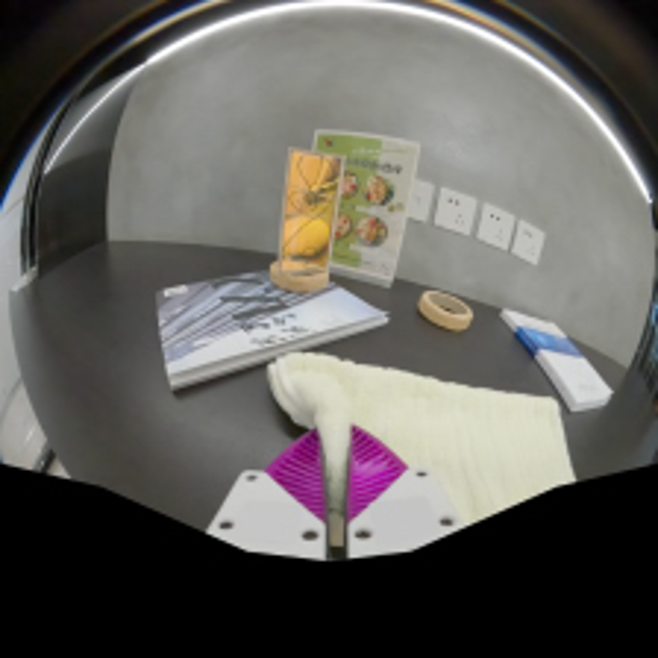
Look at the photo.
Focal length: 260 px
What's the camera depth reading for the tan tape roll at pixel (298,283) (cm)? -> 40.4
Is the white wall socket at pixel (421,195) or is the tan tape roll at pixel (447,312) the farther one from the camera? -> white wall socket
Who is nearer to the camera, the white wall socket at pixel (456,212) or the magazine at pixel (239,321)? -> magazine
